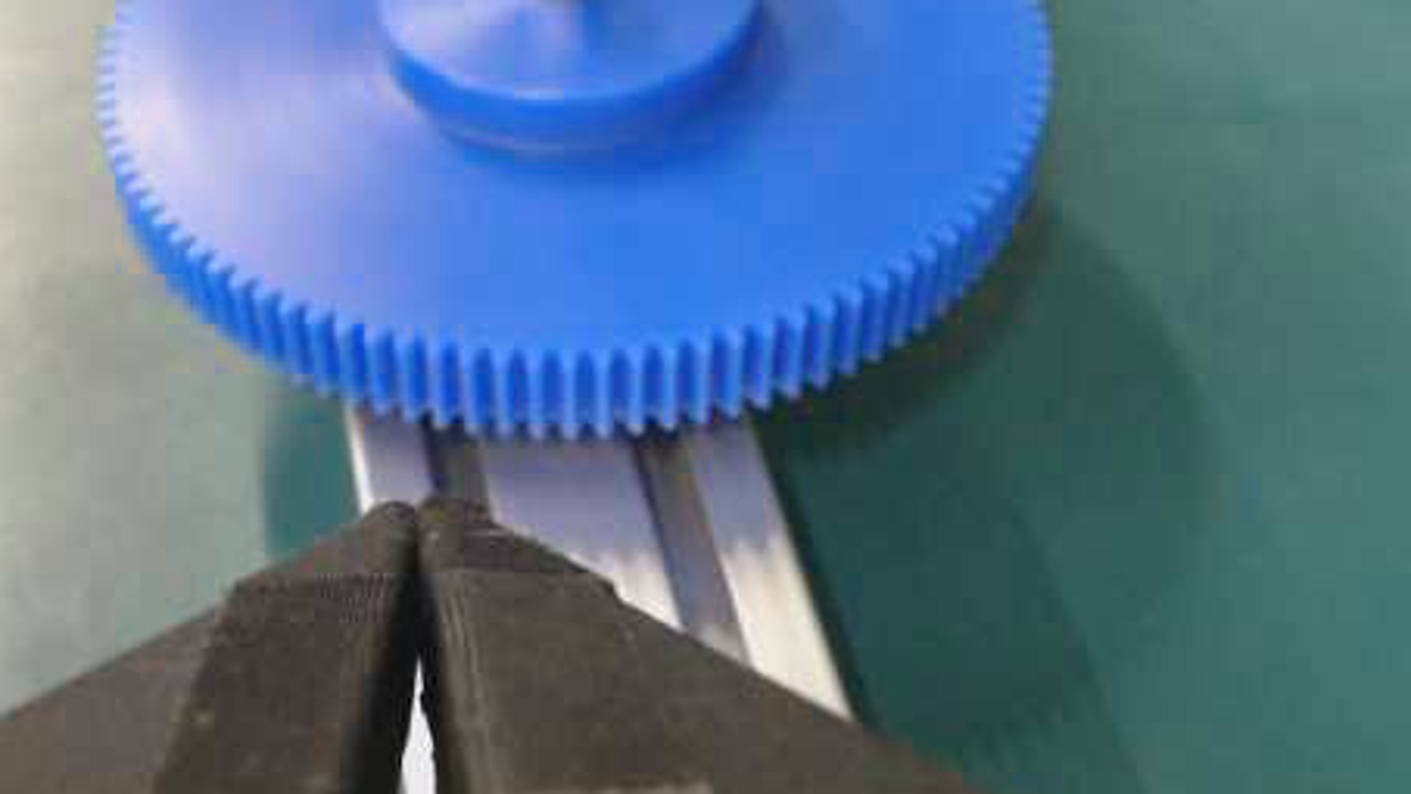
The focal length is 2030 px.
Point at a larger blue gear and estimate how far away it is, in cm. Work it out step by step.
Position in the image: (689, 272)
Opposite edges: (104, 113), (1045, 113)
Size in the image = 1045 - 104 = 941 px
Actual size ≈ 14.3 cm
Distance = focal length × actual size / size in the image = 2030 × 14.3 / 941 = 30.8 cm
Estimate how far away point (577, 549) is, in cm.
30.0
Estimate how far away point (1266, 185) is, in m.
0.364
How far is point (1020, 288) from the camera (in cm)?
35.1
